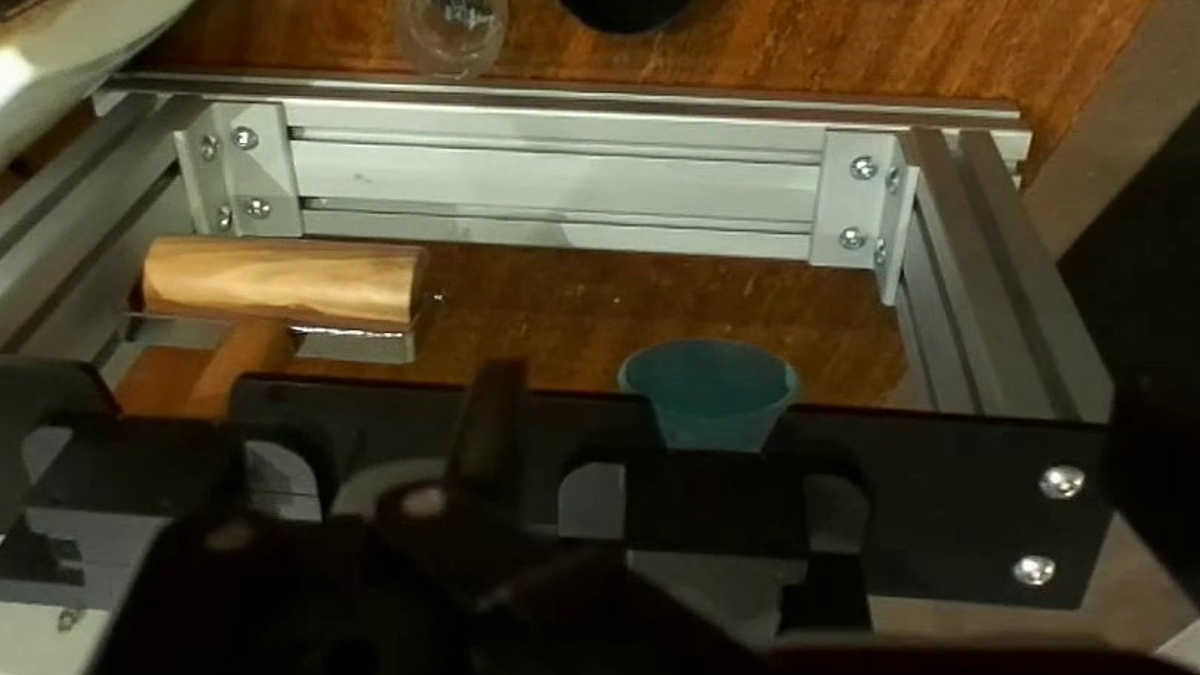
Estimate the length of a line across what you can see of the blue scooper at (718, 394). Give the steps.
Real size ≈ 6.5 cm
Endpoints: (625, 390), (796, 399)
Size in the image = √((796 - 625)² + (399 - 390)²) = 171 px
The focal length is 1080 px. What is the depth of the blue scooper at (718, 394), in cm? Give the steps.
Depth = focal length · real size / size in the image = 1080 · 6.5 / 171 = 41.1 cm
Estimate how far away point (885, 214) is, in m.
0.532
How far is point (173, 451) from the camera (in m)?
0.342
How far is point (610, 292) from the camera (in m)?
0.623
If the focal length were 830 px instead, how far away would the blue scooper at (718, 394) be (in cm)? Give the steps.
Depth = focal length · real size / size in the image = 830 · 6.5 / 171 = 31.5 cm
